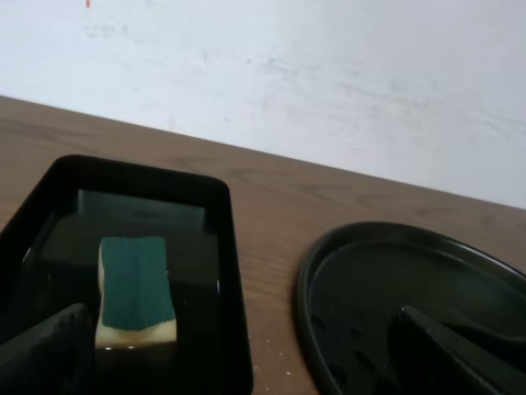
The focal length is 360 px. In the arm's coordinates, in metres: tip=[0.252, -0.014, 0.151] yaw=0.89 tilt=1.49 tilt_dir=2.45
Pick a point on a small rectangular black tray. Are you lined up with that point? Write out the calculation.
Small rectangular black tray: pixel (99, 198)
Going straight down, the gripper lands: below the image
Error right in the image ≈ -0.124 m
Error up in the image ≈ 0.277 m
Image right, in the arm's axes = (cos(yaw), sin(yaw)) = (cos(0.89), sin(0.89)) = (0.629, 0.777)
Image up, in the arm's axes = (-sin(yaw), cos(yaw)) = (-0.777, 0.629)
Move = error right · image right + error up · image up = -0.124 · (0.629, 0.777) + 0.277 · (-0.777, 0.629) = (-0.293, 0.078) m
New position = tip + move = (0.252, -0.014) + (-0.293, 0.078) = (-0.041, 0.064) m
Distance to move = √((-0.293)² + 0.078²) = 0.303 m
Lined up (within 0.02 m)? 0.303 ≥ 0.02, so no
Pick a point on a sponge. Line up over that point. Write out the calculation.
Sponge: pixel (137, 314)
Going straight down, the gripper lands: below the image
Error right in the image ≈ -0.039 m
Error up in the image ≈ 0.106 m
Image right, in the arm's axes = (cos(yaw), sin(yaw)) = (cos(0.89), sin(0.89)) = (0.629, 0.777)
Image up, in the arm's axes = (-sin(yaw), cos(yaw)) = (-0.777, 0.629)
Move = error right · image right + error up · image up = -0.039 · (0.629, 0.777) + 0.106 · (-0.777, 0.629) = (-0.107, 0.036) m
New position = tip + move = (0.252, -0.014) + (-0.107, 0.036) = (0.145, 0.022) m
Distance to move = √((-0.107)² + 0.036²) = 0.113 m
Lined up before the move (within 0.02 m)? 0.113 ≥ 0.02, so no
